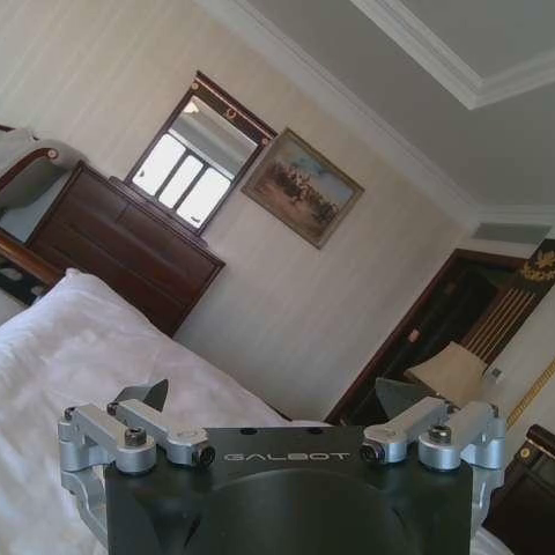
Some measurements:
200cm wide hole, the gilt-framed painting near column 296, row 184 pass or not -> yes
